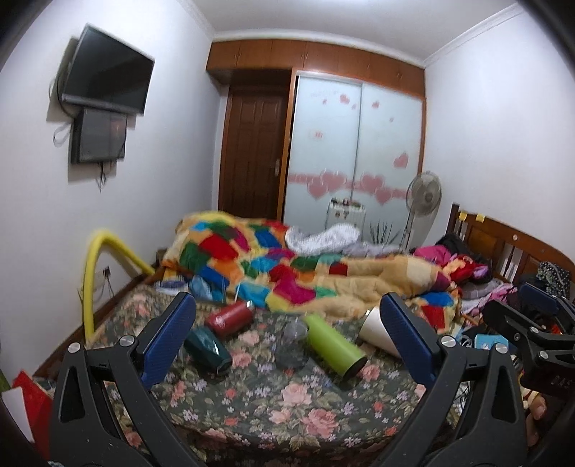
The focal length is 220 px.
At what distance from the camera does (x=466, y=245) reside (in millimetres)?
1150

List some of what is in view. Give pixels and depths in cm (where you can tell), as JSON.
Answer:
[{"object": "yellow rail", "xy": [89, 281]}, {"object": "clear glass cup", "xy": [293, 341]}, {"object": "lime green cup", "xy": [336, 345], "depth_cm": 38.9}, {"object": "dark green cup", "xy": [208, 349], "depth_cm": 34.8}, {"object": "floral bedspread", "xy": [295, 402], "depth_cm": 31.0}, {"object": "white cup", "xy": [372, 329], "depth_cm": 43.0}]

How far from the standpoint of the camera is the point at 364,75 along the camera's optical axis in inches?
72.59

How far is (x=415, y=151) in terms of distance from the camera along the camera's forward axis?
2.064 metres

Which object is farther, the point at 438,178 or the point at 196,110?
the point at 196,110

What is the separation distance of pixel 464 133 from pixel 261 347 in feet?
6.849

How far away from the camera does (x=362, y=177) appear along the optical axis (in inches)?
86.67

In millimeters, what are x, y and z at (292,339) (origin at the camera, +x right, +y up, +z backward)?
(8, -202, -380)

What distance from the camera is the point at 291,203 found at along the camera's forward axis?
233.8cm

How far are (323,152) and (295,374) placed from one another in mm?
2139

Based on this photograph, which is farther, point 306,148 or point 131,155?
point 306,148

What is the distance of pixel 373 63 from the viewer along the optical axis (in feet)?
5.856

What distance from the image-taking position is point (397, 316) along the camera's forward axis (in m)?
0.088

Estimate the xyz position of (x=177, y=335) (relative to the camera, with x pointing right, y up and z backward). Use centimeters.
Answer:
(-5.1, -4.8, -8.5)

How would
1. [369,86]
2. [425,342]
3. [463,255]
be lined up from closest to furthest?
1. [425,342]
2. [463,255]
3. [369,86]

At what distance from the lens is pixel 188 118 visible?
73.87 inches

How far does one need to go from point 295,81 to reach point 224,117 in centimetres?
117.9

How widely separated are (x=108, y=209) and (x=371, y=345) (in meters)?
1.504
